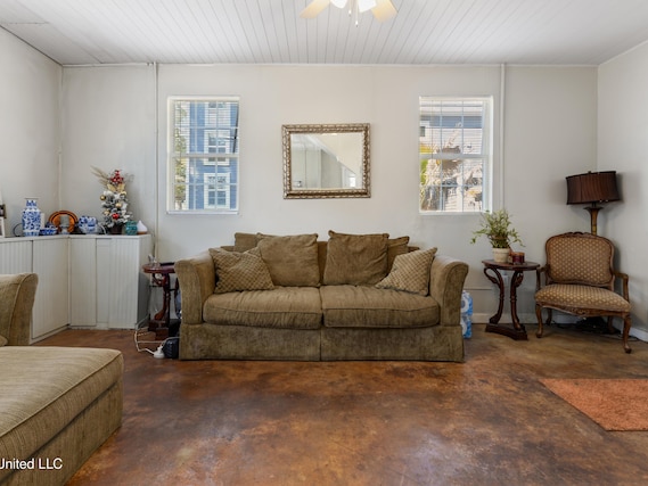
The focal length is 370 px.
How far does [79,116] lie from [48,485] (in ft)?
12.2

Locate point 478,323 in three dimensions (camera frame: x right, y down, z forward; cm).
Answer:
(166, 87, 392)

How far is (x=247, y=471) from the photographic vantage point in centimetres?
155

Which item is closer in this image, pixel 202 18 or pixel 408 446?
pixel 408 446

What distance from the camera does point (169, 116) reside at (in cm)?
393

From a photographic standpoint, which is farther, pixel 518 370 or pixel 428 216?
pixel 428 216

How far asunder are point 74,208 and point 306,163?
2508mm

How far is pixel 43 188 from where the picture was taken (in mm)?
3644

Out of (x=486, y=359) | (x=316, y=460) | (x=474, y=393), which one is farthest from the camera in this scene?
(x=486, y=359)

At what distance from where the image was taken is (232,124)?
396 centimetres

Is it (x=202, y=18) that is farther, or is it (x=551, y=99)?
(x=551, y=99)

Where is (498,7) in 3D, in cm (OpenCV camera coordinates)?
(134, -181, 281)

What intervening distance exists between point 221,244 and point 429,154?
8.05ft

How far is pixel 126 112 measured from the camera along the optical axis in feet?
12.8

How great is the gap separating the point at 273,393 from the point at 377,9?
101 inches

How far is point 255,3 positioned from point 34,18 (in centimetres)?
185

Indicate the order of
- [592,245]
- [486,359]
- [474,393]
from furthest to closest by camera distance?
1. [592,245]
2. [486,359]
3. [474,393]

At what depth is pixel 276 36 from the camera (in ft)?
10.8

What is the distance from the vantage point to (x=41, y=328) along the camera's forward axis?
3248 millimetres

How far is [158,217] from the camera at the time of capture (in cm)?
391

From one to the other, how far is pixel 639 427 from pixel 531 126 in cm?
305

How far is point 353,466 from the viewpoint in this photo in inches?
62.6

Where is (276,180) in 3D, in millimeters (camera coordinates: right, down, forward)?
(-508, -666, 3904)
